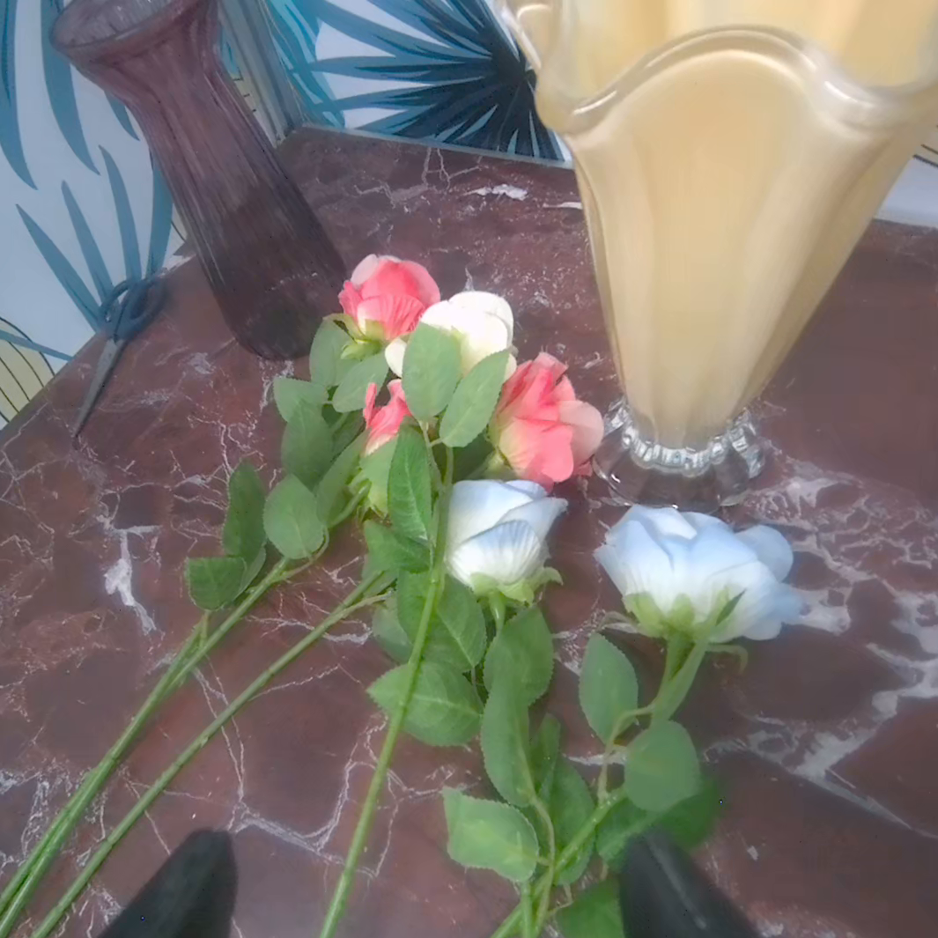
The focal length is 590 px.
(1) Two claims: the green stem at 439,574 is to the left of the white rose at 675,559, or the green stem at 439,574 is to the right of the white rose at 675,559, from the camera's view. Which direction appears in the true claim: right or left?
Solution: Left
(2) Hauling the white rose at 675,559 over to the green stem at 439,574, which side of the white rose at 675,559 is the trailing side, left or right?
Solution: Right
